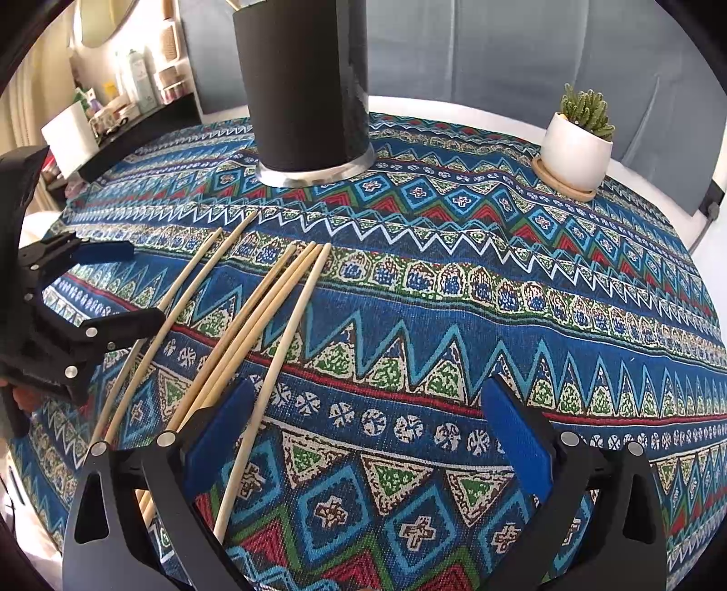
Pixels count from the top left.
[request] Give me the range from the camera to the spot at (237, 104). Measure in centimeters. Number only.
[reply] 46
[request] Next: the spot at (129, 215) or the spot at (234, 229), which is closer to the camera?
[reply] spot at (234, 229)
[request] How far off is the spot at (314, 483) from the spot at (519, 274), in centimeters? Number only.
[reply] 16
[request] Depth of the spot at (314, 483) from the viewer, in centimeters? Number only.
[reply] 9
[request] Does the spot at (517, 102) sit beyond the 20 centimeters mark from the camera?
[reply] yes
